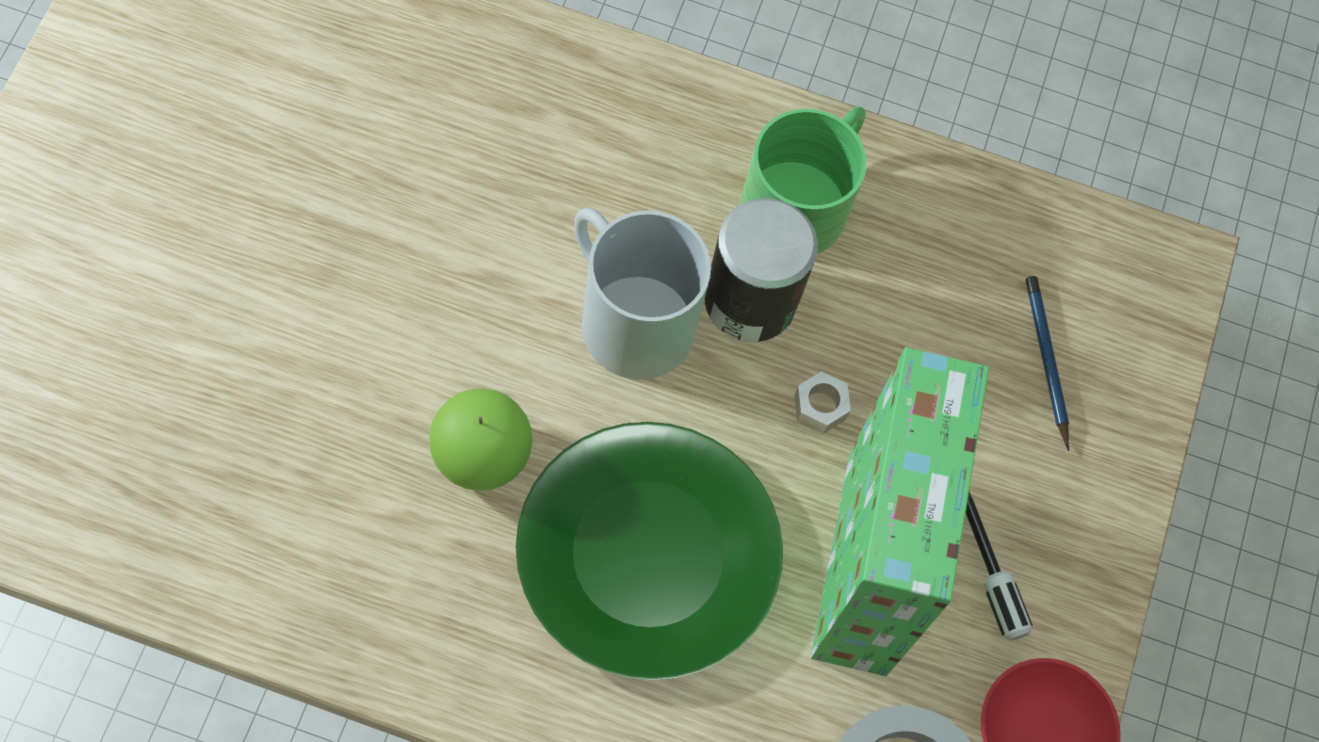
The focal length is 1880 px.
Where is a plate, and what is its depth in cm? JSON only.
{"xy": [649, 550], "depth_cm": 140.2}
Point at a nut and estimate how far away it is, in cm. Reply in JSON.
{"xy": [828, 389], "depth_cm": 145.6}
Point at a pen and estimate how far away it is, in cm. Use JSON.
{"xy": [1048, 358], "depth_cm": 148.3}
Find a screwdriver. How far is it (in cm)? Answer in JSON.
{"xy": [1000, 584], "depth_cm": 139.7}
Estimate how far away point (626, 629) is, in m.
1.376
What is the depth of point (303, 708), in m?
2.116
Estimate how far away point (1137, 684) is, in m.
2.208
